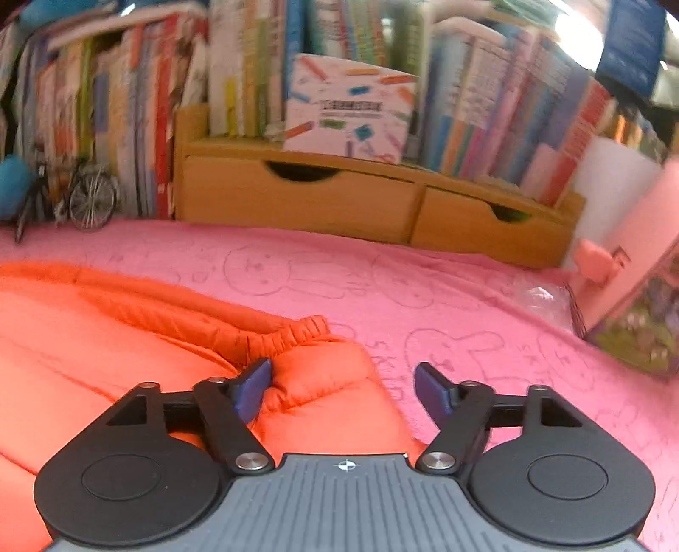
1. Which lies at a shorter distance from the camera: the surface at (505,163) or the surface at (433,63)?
the surface at (433,63)
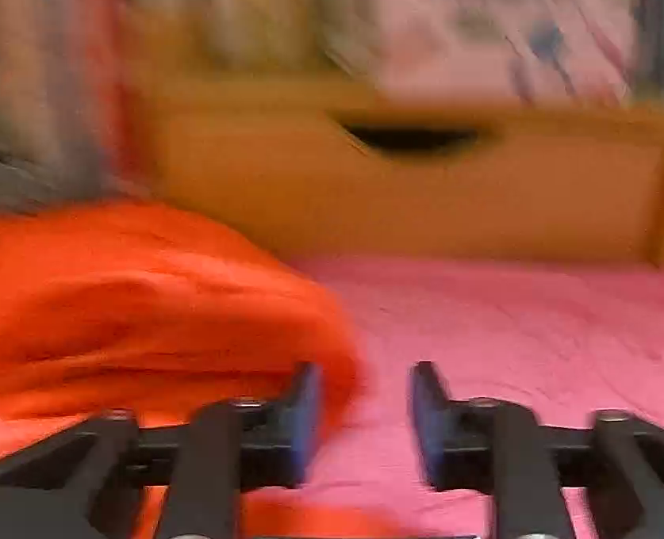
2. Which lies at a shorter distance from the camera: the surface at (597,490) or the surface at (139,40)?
the surface at (597,490)
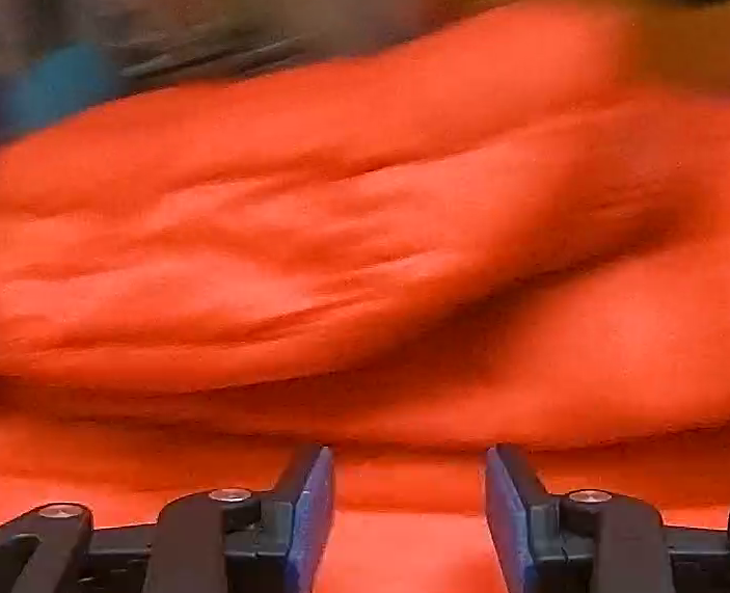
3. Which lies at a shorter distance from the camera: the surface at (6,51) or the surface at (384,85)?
the surface at (384,85)
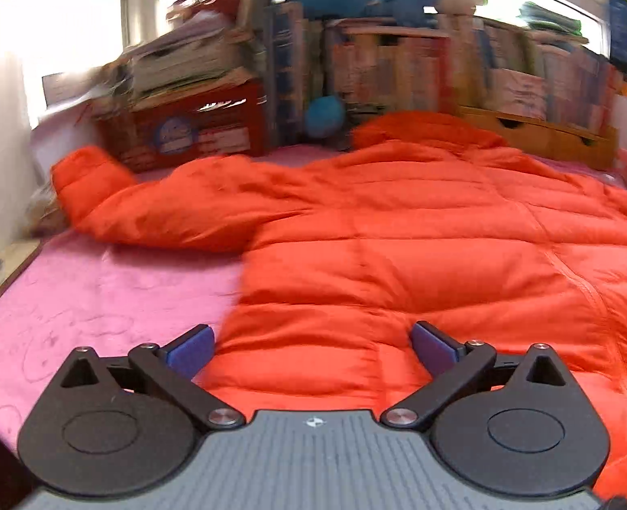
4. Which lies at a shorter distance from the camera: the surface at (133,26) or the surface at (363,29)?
the surface at (363,29)
